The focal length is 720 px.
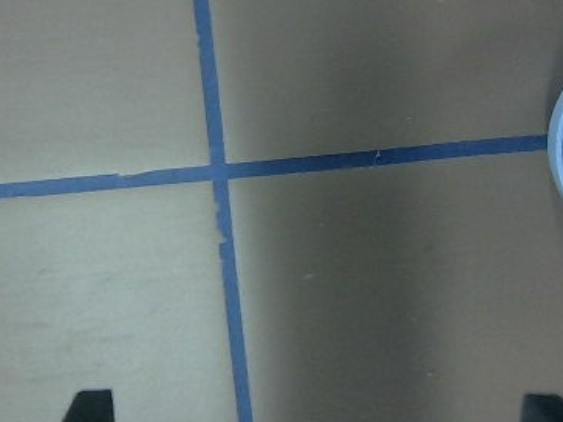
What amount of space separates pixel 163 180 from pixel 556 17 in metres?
0.264

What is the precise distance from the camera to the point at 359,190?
1.519 ft

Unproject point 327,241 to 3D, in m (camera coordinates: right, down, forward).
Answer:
(0.029, 0.020, 0.469)

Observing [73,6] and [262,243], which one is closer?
[73,6]

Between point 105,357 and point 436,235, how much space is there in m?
0.233

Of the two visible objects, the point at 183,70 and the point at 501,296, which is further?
the point at 501,296

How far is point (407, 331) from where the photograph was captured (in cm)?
48.4

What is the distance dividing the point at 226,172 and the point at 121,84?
8.6cm

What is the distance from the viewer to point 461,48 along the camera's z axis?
1.472 feet

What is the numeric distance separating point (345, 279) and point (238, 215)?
82 millimetres

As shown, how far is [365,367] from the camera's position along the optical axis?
0.488m

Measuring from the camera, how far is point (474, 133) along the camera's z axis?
1.508 feet

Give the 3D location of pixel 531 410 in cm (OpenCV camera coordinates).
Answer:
(5.0, 4.0, 14.9)

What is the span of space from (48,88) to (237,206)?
14.0 centimetres

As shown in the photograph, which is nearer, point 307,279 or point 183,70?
point 183,70

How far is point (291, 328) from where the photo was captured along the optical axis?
1.573 ft

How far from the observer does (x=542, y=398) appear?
149mm

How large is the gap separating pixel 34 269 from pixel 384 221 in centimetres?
23.0

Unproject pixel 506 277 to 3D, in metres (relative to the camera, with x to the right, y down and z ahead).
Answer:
(0.146, 0.043, 0.480)

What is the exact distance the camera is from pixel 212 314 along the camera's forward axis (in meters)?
0.475

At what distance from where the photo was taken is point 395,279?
47.6 cm
